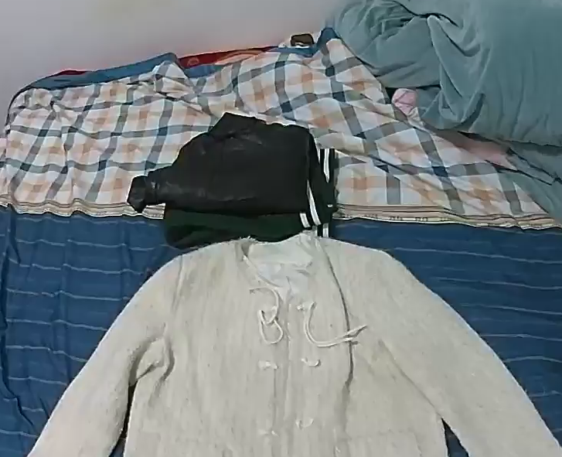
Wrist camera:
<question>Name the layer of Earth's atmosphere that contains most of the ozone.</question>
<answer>The stratosphere</answer>
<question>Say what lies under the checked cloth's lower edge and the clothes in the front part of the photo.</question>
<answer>A blue fabric with thin pale stripes lies under them.</answer>
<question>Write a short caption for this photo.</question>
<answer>Clothes laid out on a bed with mixed patterned bedding.</answer>
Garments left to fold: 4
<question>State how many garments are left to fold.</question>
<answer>4 garments</answer>
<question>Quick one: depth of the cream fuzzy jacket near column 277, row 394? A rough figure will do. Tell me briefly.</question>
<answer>That's 82 cm.</answer>
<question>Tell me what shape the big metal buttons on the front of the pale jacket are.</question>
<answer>It has no big metal buttons; there are cord ties.</answer>
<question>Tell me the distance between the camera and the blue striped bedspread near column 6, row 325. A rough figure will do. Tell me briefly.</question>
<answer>Roughly 100 cm.</answer>
